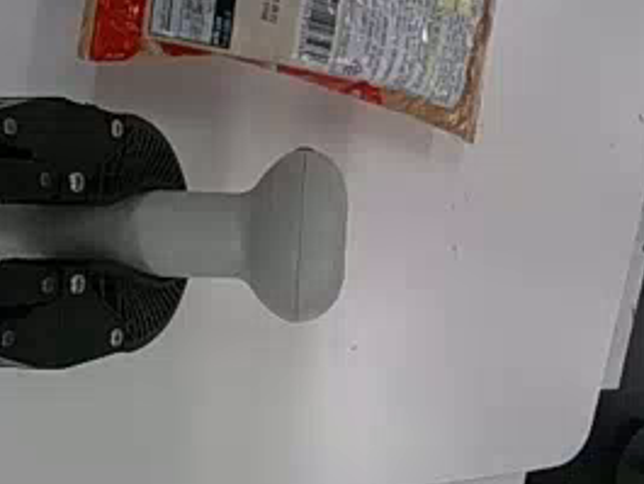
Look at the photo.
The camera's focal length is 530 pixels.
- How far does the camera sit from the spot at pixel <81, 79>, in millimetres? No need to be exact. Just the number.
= 248
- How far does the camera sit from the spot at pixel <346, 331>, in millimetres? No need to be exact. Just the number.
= 340
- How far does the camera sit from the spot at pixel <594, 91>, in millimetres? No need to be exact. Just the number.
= 411
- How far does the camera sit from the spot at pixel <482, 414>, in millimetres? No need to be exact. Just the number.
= 413
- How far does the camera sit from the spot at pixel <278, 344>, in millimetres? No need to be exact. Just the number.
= 319
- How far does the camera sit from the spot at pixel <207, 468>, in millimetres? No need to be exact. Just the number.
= 311
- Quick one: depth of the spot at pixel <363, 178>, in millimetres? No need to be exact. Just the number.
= 326
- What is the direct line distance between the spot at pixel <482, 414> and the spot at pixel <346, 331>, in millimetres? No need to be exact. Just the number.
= 154
